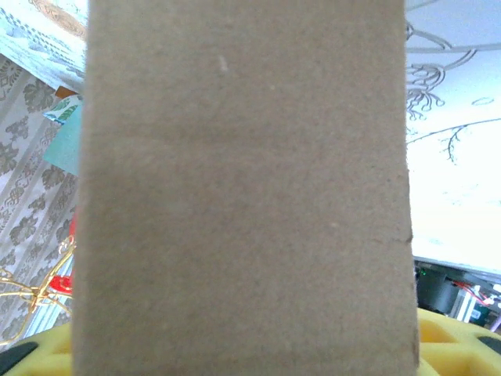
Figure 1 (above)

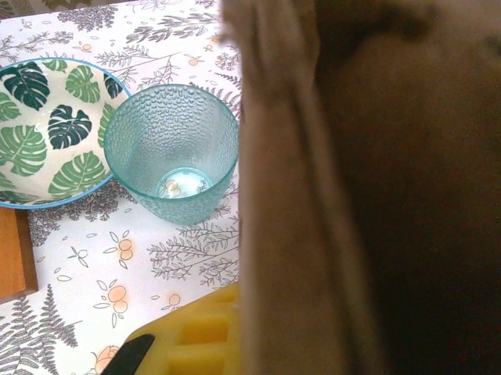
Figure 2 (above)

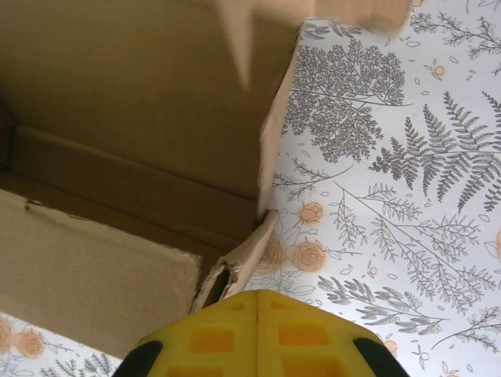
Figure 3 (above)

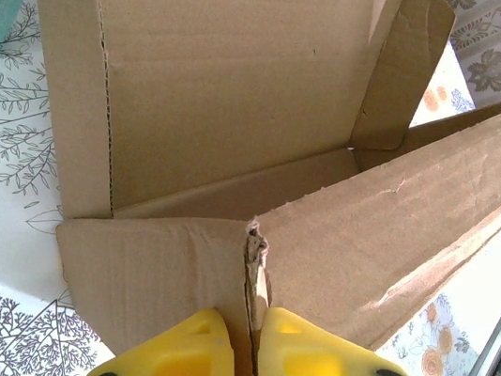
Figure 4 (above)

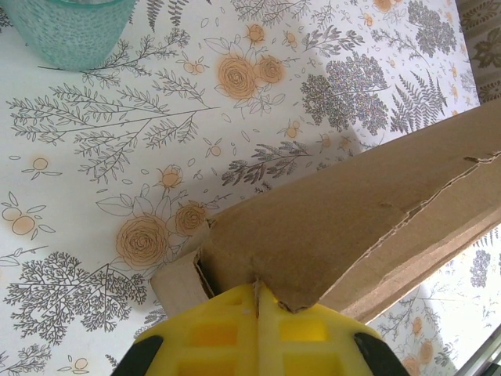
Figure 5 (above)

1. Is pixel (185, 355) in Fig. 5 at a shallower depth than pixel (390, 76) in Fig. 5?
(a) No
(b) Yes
b
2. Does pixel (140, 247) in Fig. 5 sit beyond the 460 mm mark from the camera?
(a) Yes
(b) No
b
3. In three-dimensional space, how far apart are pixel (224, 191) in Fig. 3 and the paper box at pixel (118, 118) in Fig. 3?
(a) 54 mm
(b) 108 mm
b
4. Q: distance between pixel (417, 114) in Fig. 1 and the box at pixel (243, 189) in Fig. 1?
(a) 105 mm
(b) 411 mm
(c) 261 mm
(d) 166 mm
a
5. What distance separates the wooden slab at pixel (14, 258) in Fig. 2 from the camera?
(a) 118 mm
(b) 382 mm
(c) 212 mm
c
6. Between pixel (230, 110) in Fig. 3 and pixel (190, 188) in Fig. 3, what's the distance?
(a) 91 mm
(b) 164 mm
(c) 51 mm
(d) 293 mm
a
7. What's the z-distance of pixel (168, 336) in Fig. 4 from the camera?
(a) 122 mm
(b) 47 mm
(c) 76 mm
c
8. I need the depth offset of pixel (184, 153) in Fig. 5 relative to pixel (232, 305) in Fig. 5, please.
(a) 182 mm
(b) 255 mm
a
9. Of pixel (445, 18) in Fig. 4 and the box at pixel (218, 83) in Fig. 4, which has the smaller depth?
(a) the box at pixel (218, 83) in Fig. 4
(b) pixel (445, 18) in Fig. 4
a
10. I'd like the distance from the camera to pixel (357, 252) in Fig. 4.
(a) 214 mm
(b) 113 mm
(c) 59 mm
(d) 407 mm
b
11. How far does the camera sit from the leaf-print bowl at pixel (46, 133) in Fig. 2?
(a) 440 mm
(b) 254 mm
b
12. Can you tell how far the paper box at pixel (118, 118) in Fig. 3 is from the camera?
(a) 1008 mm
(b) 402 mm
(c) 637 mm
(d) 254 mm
d
